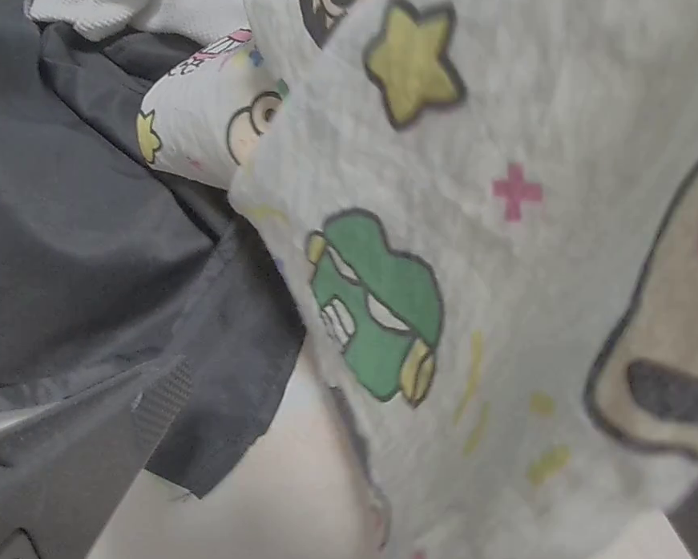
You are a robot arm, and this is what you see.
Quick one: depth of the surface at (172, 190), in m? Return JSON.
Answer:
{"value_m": 0.171}
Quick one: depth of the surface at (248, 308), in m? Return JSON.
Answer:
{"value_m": 0.165}
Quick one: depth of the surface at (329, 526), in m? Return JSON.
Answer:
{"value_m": 0.133}
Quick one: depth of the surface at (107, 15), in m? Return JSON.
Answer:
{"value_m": 0.186}
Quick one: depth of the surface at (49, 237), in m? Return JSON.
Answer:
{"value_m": 0.113}
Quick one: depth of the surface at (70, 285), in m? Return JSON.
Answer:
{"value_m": 0.123}
